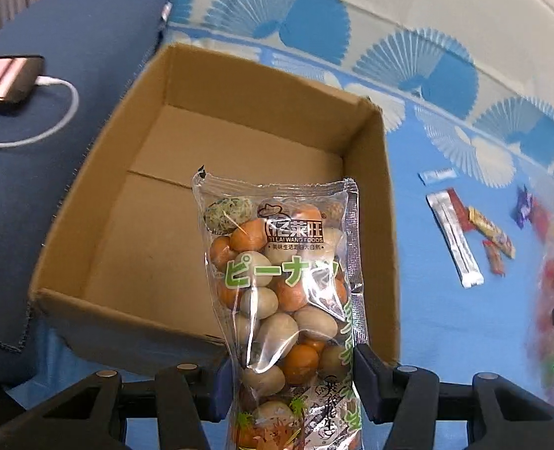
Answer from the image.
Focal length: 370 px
From where the picture was taken, the open cardboard box near <120, 207> is about 373 mm away.
The direct distance between the open cardboard box near <120, 207> and point <117, 137> works out to 78 mm.
Measured from the camera, the farther of point <395, 442> and point <117, 137> is point <117, 137>.
Seen from the camera, point <511, 416> lies at a depth of 69 mm.
